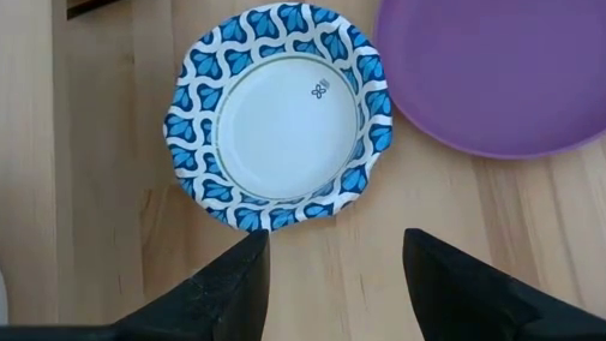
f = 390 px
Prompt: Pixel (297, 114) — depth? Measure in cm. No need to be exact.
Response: 34 centimeters

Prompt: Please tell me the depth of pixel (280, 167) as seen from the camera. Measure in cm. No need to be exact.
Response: 34 centimeters

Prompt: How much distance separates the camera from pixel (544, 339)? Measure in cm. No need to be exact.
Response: 5 centimeters

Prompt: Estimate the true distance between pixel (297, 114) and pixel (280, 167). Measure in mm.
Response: 49 millimeters

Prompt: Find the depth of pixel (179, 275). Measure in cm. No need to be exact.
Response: 35 centimeters

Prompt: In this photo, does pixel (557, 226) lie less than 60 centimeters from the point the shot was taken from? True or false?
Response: true

